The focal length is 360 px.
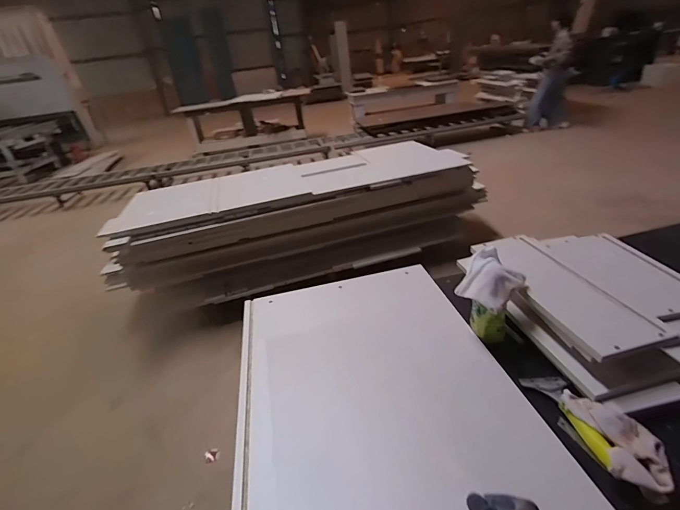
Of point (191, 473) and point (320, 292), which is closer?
point (320, 292)

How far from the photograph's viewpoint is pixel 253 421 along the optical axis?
73.7 centimetres

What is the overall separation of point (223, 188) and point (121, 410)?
150.8 cm

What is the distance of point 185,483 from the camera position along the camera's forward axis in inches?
59.08

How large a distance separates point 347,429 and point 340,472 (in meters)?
0.078

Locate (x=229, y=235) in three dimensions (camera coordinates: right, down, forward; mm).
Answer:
(-717, -123, 2309)

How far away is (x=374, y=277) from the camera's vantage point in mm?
1168

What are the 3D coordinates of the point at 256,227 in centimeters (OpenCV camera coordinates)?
(-55.4, -18.1, 236.2)

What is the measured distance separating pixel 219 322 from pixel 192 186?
3.363 feet

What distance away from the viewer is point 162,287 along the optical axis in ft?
7.511

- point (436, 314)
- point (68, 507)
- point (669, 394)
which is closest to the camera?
point (669, 394)

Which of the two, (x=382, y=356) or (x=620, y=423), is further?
(x=382, y=356)

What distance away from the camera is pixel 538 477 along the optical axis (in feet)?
1.964

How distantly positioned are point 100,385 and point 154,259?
79.6 cm

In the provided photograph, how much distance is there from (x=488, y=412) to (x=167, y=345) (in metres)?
2.083

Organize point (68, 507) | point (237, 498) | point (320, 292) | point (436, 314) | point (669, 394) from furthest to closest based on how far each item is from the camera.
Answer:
point (68, 507), point (320, 292), point (436, 314), point (669, 394), point (237, 498)

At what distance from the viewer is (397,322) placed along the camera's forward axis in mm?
975

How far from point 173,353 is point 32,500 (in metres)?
0.864

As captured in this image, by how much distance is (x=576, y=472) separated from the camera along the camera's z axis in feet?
1.941

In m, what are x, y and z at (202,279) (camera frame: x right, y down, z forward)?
(-0.898, 0.162, 2.330)

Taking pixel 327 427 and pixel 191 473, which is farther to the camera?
pixel 191 473

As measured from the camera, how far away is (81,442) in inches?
76.35

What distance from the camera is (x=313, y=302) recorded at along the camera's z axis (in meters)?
1.083
